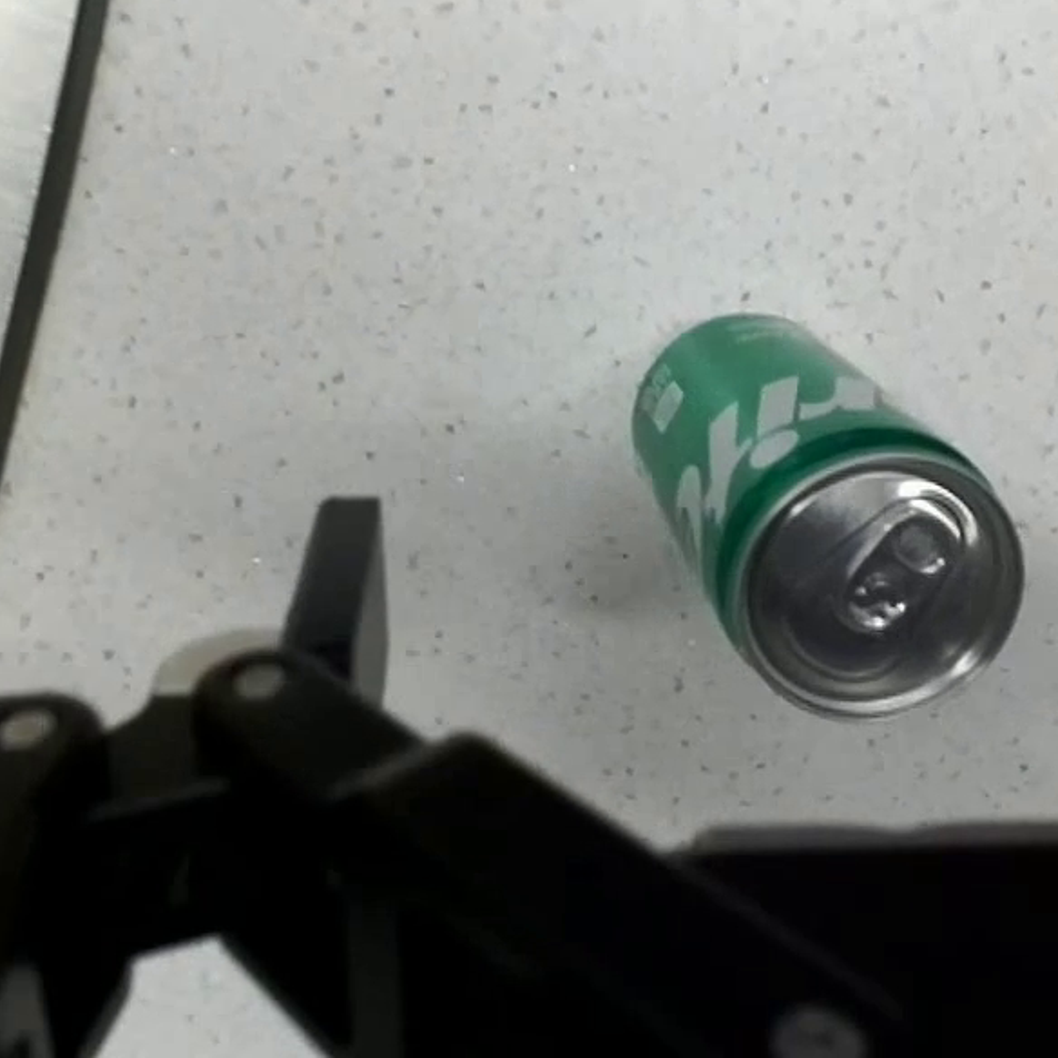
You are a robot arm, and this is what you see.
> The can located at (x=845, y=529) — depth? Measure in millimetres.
243 mm.
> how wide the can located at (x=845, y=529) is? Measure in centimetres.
5.1 cm.
